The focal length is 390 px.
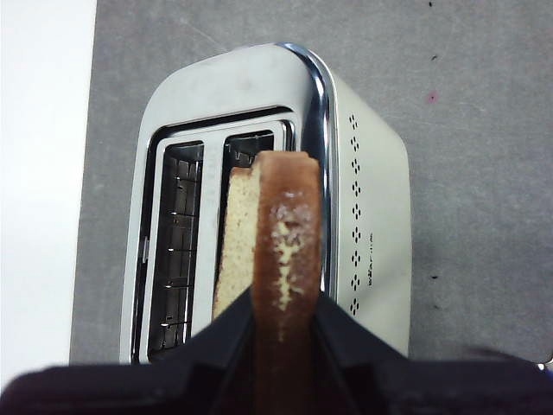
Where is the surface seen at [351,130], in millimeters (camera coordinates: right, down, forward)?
(40, -45, 228)

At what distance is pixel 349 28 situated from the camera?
0.406 metres

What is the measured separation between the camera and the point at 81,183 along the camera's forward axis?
0.627 meters

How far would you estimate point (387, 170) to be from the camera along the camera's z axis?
0.927 ft

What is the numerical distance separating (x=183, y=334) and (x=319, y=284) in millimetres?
208

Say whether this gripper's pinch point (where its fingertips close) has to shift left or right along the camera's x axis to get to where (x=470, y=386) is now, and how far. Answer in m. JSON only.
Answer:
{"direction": "right", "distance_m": 0.025}

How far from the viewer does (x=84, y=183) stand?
62.5 cm

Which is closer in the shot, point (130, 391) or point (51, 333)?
point (130, 391)

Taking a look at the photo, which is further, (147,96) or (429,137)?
(147,96)

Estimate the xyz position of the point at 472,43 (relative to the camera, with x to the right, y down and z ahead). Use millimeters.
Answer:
(163, -142, 340)

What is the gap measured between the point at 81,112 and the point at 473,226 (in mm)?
593

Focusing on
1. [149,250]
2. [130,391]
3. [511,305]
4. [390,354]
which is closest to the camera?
[130,391]

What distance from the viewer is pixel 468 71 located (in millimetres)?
339

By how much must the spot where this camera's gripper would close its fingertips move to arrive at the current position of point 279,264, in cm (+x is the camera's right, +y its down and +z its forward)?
(-0.1, -1.3, -3.7)

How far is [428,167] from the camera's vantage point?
1.143 ft

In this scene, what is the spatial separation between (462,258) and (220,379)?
30.0 centimetres

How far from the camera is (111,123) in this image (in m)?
0.603

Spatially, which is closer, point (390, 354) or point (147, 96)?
point (390, 354)

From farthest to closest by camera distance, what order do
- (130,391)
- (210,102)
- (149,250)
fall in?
(149,250)
(210,102)
(130,391)

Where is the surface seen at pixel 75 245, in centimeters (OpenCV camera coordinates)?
(-32.1, 5.9, 61.0)

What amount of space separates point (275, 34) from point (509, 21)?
24.0 cm

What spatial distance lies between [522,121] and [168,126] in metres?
0.272

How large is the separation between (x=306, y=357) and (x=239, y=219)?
10.3 cm

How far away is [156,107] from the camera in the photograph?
11.11 inches

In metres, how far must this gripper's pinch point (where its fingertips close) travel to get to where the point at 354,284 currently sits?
0.100

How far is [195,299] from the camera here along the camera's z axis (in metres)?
0.243

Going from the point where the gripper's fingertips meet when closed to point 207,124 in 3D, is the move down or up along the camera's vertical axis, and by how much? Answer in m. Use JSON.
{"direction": "up", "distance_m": 0.080}
